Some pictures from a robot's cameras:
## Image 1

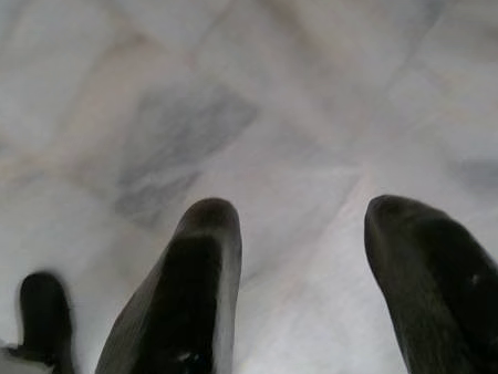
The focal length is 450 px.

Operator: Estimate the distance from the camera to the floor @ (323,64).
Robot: roughly 70.5 cm
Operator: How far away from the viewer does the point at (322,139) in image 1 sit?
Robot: roughly 68.7 cm
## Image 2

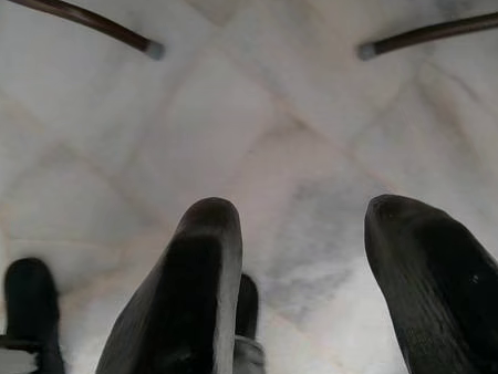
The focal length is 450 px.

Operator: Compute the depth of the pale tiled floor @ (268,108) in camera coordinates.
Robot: roughly 69.3 cm
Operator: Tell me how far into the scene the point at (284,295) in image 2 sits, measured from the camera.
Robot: roughly 66.2 cm
